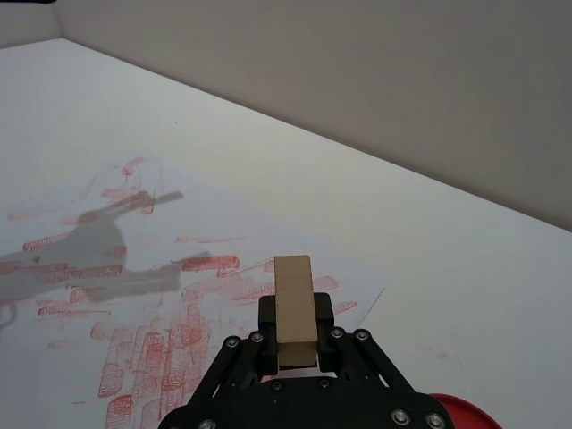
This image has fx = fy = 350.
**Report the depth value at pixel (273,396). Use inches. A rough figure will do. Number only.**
4

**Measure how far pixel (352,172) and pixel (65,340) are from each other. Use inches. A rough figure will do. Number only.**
11

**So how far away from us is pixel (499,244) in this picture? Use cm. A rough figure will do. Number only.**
29

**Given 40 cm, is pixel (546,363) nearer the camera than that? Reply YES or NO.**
YES.

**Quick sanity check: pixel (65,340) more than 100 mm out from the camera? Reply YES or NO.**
YES.

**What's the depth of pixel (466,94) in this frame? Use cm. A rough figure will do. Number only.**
30

